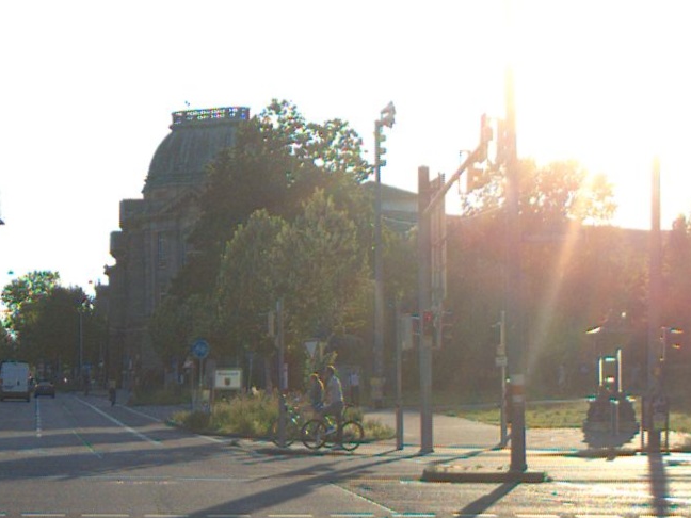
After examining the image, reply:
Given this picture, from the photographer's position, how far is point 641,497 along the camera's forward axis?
23.3 metres

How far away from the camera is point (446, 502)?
858 inches

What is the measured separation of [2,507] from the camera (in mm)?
20430

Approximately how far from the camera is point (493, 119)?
34.0 metres

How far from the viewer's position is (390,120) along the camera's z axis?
74749mm

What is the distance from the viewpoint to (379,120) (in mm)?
74913

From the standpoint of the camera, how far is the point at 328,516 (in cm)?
1952

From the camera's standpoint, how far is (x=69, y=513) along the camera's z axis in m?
19.7

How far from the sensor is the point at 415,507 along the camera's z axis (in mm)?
21094
